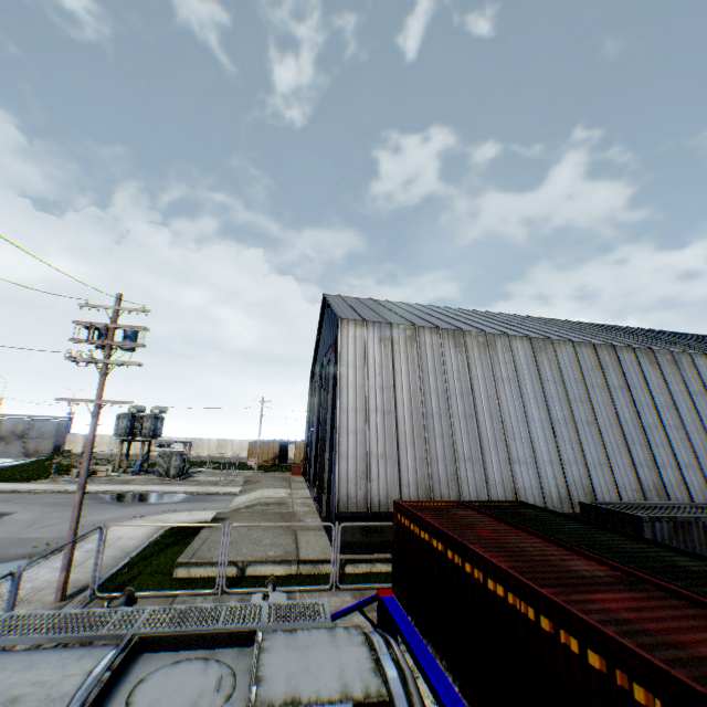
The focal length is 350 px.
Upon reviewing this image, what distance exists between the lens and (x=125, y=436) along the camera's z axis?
1524 inches

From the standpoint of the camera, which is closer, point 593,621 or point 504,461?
point 593,621

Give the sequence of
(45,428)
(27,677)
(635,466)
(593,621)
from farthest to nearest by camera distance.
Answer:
(45,428)
(635,466)
(593,621)
(27,677)

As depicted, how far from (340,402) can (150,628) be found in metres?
13.2

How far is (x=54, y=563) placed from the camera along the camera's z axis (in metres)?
13.5

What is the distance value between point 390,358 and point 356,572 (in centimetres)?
986

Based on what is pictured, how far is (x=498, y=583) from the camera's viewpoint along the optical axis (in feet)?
21.8

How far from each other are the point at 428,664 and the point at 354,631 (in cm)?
100

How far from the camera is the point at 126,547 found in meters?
15.7

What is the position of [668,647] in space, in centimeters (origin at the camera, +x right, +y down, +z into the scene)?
(391, 365, 438)

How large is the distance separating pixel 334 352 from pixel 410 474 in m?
9.38

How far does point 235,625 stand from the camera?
4293 mm

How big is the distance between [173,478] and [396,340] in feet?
95.3

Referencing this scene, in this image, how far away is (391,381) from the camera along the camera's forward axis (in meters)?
18.2

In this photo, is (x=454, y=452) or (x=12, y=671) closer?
(x=12, y=671)

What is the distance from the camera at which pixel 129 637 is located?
397 cm

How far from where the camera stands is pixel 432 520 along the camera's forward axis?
10.4 metres

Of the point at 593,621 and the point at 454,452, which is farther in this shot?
the point at 454,452

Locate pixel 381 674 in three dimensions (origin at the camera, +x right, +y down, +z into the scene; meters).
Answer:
(0.28, 3.24, 3.57)

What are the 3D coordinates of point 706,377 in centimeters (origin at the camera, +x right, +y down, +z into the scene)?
(2259, 152, 2262)

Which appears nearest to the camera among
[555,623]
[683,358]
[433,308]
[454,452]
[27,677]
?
[27,677]

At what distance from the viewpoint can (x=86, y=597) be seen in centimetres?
1066

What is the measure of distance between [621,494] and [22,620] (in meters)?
22.7
